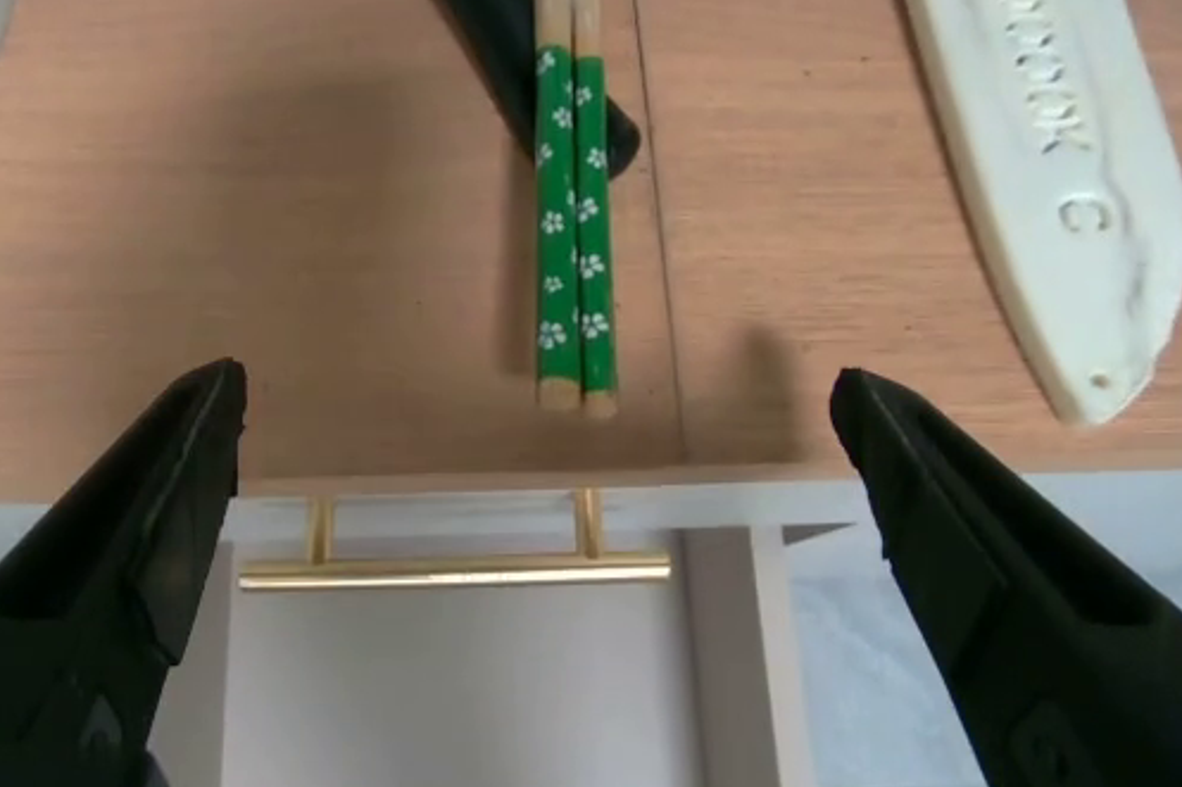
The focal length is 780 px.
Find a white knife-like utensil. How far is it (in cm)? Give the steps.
Pixel: (1050, 184)
Edge pixels: (965, 214), (1173, 145)
Span in the image = √((1173 − 965)² + (214 − 145)²) = 219 px
True span ≈ 4.6 cm
Depth = focal length × true span ÷ span in the image = 780 × 4.6 ÷ 219 = 16.4 cm
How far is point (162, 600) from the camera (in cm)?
8.7
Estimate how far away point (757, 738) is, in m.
0.435
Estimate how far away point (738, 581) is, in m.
0.461
